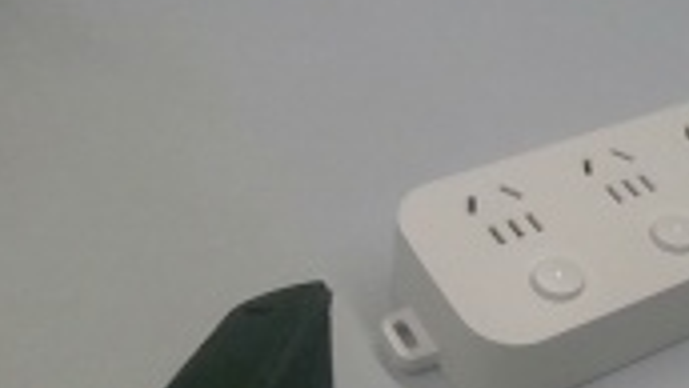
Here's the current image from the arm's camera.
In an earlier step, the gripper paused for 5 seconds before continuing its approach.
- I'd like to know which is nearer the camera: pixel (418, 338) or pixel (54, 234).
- pixel (418, 338)
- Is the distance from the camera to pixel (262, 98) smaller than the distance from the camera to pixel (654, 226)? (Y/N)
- N
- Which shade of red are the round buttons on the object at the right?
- They are white, not red.
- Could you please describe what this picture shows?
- A white power strip with slotted sockets and round buttons rests on a plain pale grey surface, with a dark green, angular gripper tip visible at the bottom edge.
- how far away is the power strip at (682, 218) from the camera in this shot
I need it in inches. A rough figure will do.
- 10in
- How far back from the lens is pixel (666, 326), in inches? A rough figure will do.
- 10in
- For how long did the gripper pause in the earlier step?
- The gripper paused for 5 seconds.
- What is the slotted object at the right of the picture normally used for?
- It is normally used to supply electricity to several plugged-in devices from a single outlet.
